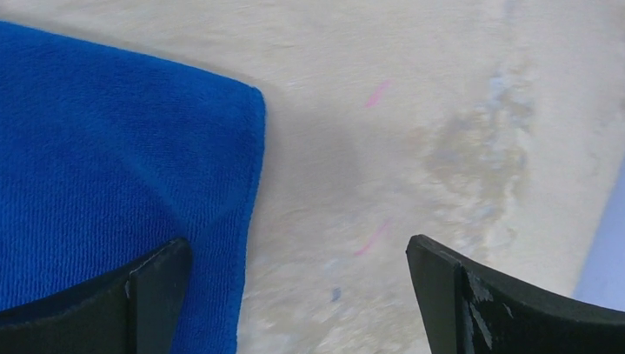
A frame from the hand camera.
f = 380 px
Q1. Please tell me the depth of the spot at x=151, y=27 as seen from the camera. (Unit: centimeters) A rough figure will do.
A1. About 14 cm.

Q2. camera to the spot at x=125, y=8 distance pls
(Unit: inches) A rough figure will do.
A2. It's 5 in away.

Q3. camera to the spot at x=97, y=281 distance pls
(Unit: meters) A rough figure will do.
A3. Somewhere near 0.09 m.

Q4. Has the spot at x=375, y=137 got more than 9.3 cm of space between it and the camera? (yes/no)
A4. yes

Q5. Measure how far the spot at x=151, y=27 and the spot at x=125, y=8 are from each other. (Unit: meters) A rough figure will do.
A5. approx 0.01 m

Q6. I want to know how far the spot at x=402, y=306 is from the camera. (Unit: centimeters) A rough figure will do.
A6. Looks like 21 cm.

